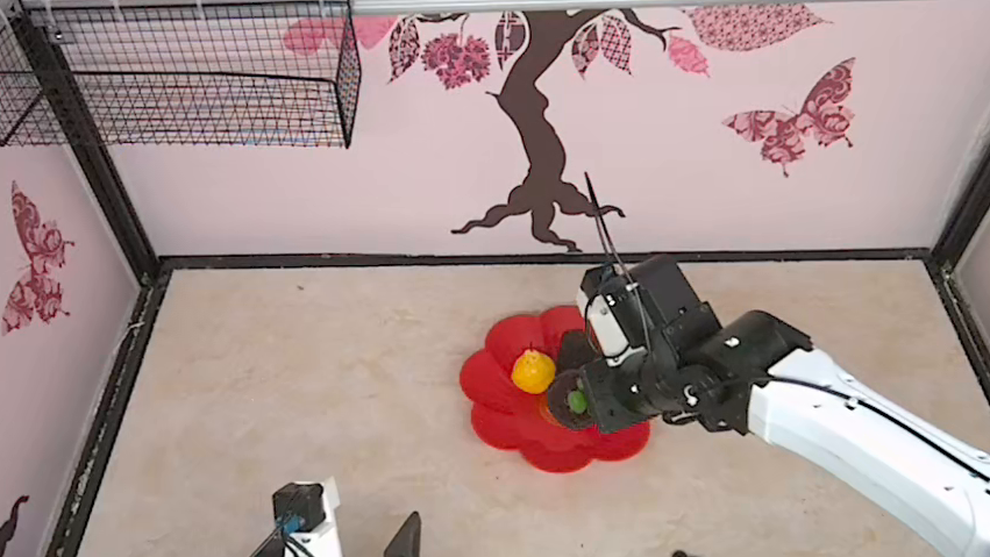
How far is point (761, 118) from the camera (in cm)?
113.3
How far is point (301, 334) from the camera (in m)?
1.16
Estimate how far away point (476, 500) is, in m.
0.99
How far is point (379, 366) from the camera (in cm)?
111.5
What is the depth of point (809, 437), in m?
0.56
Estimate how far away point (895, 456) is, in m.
0.52
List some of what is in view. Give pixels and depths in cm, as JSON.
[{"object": "black wire mesh basket", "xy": [157, 50], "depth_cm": 95.2}]
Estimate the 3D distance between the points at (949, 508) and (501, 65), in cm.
76.3
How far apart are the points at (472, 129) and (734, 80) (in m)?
0.34
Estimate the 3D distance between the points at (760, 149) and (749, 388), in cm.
67.9
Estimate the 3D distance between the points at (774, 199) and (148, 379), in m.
0.90
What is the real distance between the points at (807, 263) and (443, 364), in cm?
55.9
